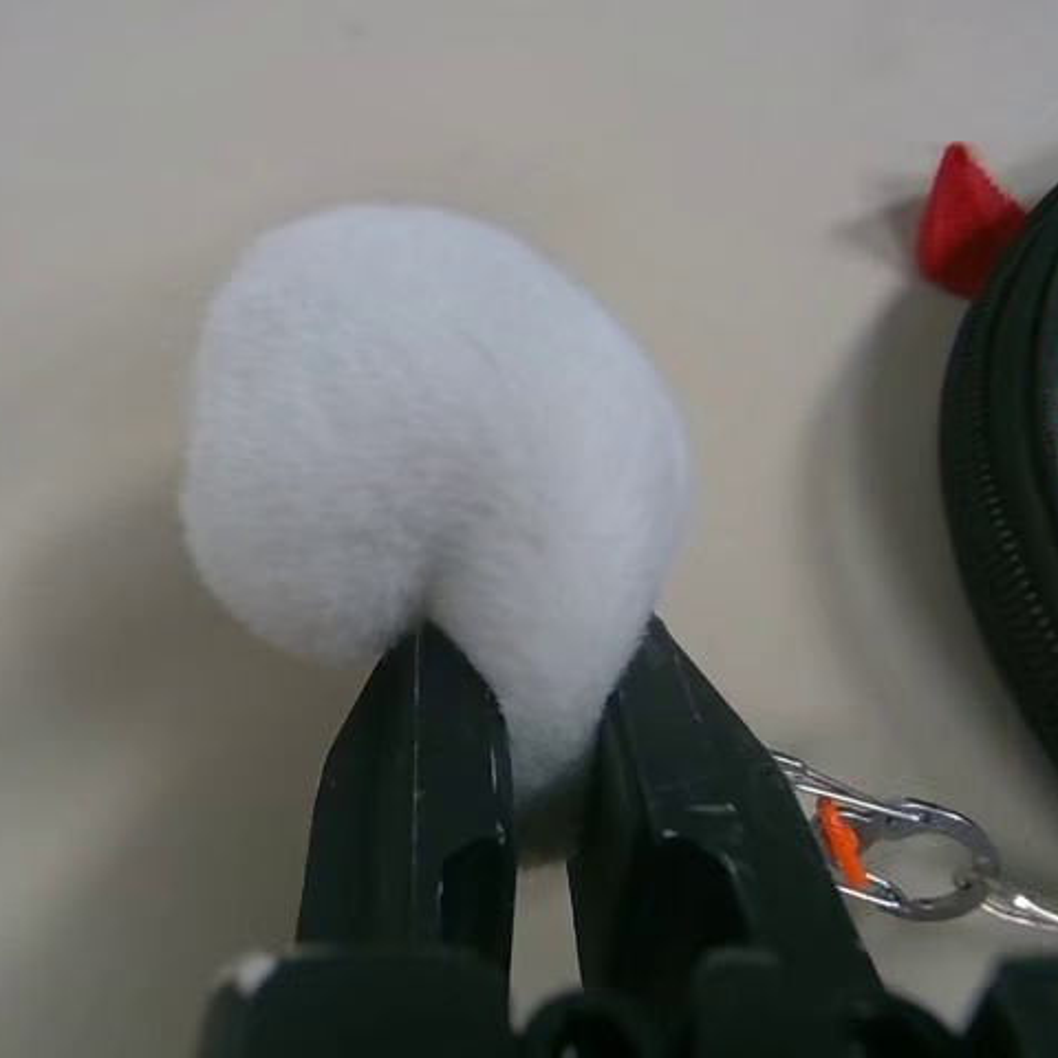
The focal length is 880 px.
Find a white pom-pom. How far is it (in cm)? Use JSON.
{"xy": [435, 439], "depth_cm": 7.1}
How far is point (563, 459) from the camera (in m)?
0.071
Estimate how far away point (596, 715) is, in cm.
7.0
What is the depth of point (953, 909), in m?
0.114
